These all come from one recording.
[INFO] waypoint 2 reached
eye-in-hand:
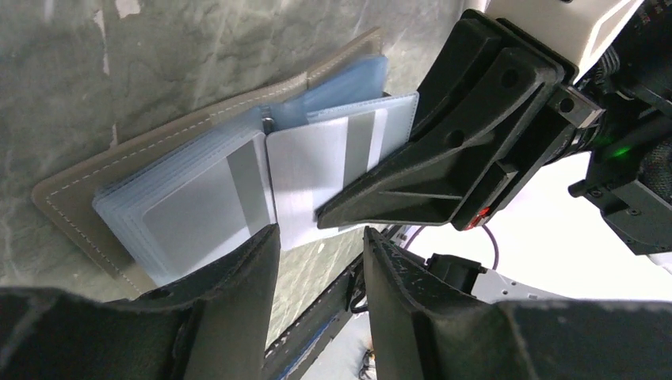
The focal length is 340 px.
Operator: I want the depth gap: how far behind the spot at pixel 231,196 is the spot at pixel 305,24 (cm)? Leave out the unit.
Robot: 3.7
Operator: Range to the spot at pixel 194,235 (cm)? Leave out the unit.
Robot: 13.4
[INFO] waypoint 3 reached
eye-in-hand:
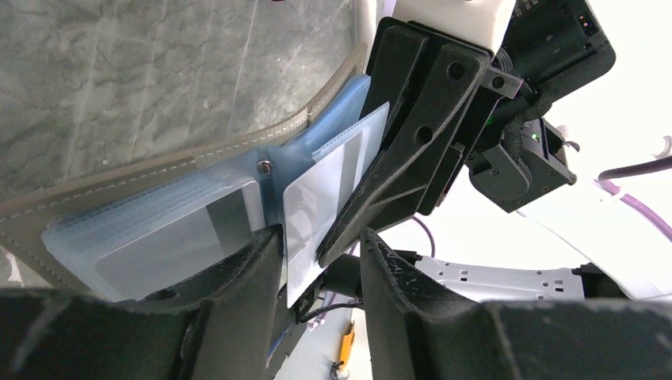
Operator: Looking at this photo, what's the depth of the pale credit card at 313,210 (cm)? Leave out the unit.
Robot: 14.3
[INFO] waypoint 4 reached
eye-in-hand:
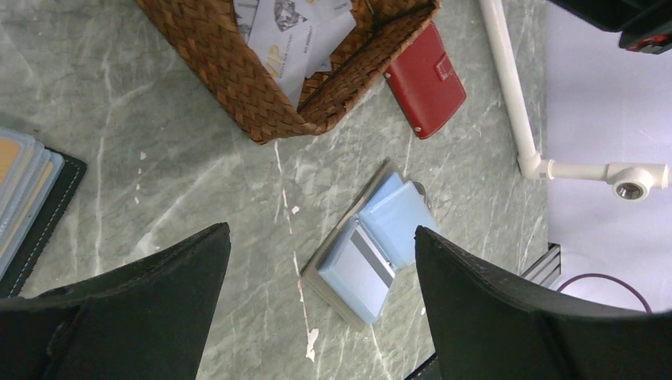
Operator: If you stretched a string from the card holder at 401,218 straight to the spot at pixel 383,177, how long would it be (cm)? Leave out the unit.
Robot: 5.0
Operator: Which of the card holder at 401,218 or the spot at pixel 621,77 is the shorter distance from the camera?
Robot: card holder at 401,218
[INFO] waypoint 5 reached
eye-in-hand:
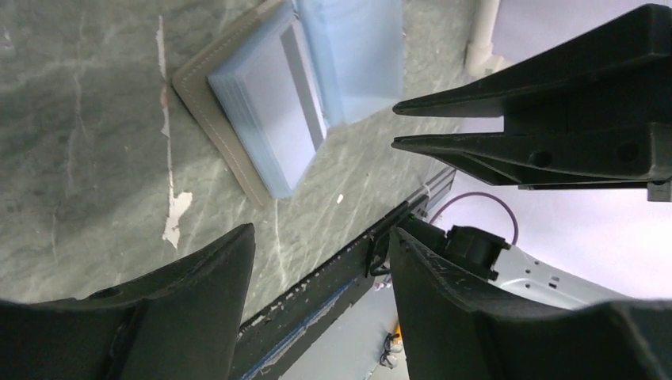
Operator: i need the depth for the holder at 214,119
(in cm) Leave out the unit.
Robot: 16.7
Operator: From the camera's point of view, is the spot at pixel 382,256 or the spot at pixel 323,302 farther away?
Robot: spot at pixel 382,256
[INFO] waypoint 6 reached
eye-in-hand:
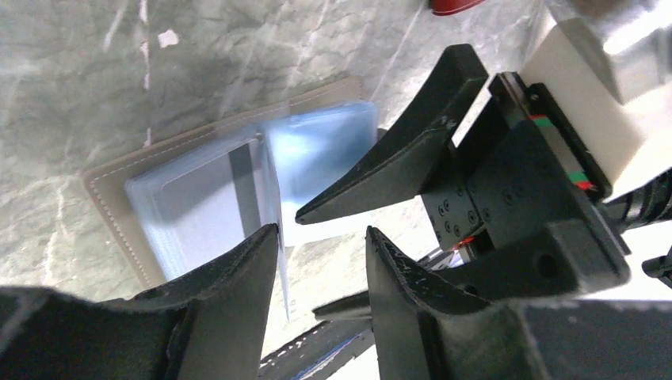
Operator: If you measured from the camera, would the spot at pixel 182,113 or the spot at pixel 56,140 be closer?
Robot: spot at pixel 56,140
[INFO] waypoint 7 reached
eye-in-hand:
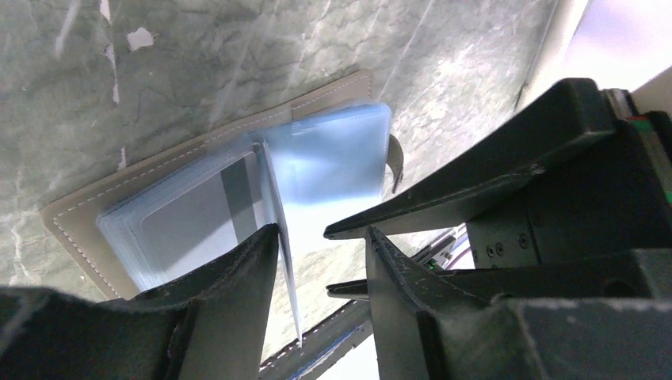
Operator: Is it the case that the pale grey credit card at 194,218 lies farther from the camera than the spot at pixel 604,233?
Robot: Yes
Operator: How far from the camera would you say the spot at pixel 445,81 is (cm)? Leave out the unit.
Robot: 27.0
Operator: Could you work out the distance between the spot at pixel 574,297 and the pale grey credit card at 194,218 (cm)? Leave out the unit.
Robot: 14.6
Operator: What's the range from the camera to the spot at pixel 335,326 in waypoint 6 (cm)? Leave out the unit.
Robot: 38.0
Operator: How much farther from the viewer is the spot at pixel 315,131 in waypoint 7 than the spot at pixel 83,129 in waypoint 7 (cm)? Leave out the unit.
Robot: 5.8
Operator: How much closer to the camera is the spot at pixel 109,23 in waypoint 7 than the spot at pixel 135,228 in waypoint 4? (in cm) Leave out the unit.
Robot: 12.8
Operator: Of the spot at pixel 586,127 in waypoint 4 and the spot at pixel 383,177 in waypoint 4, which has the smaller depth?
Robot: spot at pixel 383,177 in waypoint 4
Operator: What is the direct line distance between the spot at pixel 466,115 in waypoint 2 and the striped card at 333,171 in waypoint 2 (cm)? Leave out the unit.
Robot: 6.6
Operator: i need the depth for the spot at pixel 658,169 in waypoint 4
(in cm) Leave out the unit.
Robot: 45.7
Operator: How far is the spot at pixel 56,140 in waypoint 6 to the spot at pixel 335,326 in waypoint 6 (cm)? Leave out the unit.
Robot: 32.4
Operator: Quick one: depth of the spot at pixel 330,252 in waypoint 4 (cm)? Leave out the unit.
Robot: 32.6
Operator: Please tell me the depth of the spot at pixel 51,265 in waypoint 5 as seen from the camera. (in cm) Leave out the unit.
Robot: 13.8
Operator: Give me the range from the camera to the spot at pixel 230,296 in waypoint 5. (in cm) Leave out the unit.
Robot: 11.3
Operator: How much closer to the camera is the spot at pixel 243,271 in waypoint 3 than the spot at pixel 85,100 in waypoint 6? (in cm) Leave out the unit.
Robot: 3.1
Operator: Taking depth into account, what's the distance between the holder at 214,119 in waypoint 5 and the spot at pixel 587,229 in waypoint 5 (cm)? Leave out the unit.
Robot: 72.6
